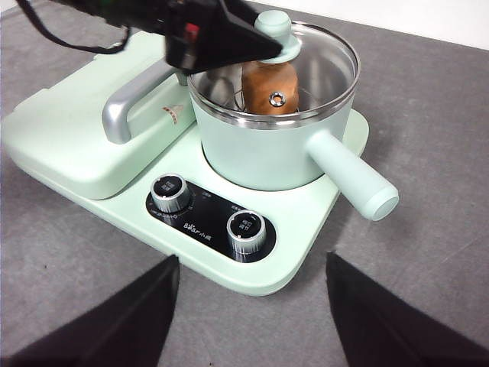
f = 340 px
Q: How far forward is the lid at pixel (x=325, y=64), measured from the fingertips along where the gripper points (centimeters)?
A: The fingertips would draw even with the lid at pixel (x=325, y=64) after a forward move of 26.1 centimeters.
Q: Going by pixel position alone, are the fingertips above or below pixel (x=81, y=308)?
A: In the image, the fingertips are above pixel (x=81, y=308).
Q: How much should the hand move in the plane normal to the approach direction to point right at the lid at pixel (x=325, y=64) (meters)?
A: Aligning the claw with the lid at pixel (x=325, y=64) in the tool frame takes 0.074 meters right and 0.057 meters up.
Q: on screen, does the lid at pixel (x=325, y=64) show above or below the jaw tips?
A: The lid at pixel (x=325, y=64) appears above the jaw tips in the picture.
